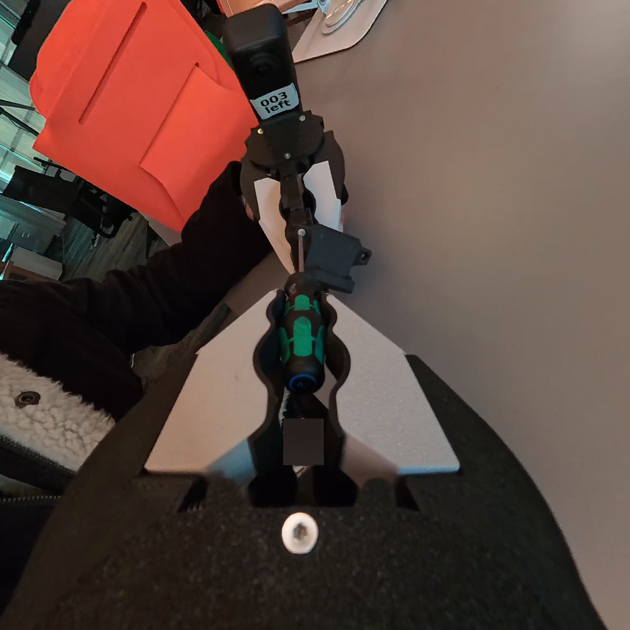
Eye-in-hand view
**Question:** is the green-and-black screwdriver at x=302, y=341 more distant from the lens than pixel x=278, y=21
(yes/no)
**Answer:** No

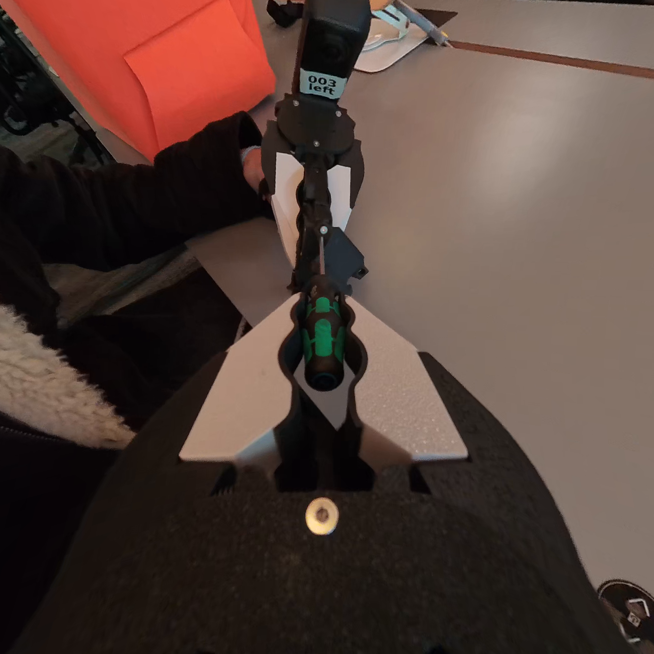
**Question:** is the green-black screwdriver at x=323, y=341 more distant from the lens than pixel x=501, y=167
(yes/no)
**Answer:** No

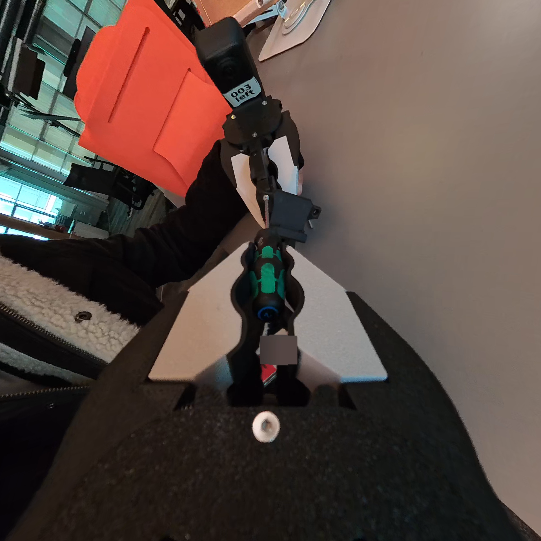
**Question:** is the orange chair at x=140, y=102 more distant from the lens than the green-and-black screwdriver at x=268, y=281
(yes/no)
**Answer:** Yes

